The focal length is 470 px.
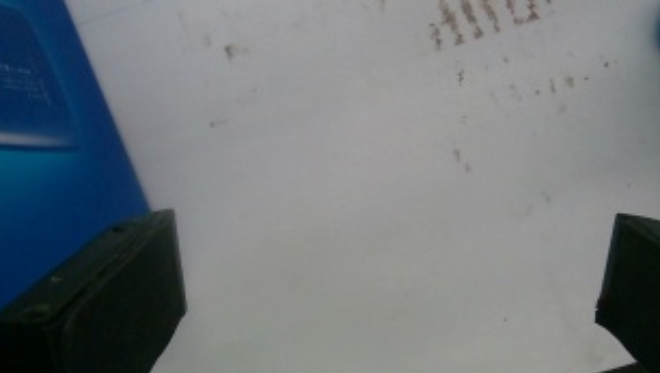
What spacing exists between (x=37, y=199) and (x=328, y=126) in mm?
150

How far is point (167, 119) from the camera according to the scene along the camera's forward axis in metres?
0.28

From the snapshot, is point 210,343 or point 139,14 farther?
point 210,343

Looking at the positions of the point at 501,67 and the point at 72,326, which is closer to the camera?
the point at 72,326

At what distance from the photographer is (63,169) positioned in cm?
21.4

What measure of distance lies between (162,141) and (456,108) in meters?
0.17

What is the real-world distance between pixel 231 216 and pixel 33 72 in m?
0.12

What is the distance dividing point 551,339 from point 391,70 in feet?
0.64

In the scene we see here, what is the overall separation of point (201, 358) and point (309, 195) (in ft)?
0.42

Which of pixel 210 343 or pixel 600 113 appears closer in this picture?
pixel 600 113

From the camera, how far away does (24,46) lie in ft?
0.71

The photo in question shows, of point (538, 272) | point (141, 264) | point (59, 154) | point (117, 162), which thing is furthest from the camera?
point (538, 272)

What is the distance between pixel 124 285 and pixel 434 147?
0.22m

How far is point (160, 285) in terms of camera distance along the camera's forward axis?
0.09 metres

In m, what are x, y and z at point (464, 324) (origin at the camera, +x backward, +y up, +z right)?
(-0.290, -0.087, 0.085)

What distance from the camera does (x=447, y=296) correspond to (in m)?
0.29

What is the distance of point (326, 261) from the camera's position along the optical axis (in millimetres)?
286

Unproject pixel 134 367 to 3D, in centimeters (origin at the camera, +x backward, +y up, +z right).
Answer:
(-7.9, -3.1, -3.3)

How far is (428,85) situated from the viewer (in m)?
0.27

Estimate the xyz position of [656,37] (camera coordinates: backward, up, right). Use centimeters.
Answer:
(-26.2, 8.5, 18.7)

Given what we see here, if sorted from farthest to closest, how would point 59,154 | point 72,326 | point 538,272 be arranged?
point 538,272 > point 59,154 > point 72,326

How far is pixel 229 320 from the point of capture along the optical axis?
29.3 centimetres

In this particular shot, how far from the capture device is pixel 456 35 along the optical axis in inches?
10.47
